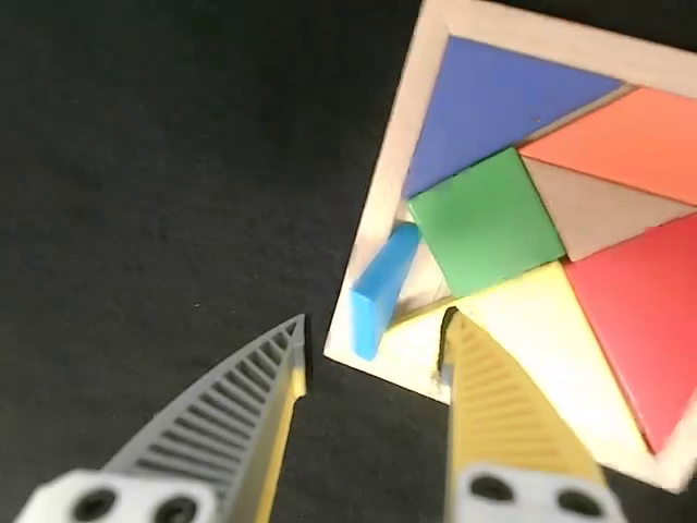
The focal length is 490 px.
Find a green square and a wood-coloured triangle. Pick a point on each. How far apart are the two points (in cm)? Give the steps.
Green square: at (487, 221), depth ≈ 14.9 cm
Wood-coloured triangle: at (594, 208), depth ≈ 14.1 cm
Offset in the image plane ≈ 2.8 cm
Depth offset = 14.9 - 14.1 = 0.8 cm
Distance = √(offset in the image plane² + depth offset²) = √(2.8² + 0.8²) = 2.9 cm
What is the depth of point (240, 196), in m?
0.171
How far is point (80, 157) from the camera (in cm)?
18.1
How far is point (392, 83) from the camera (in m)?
0.150
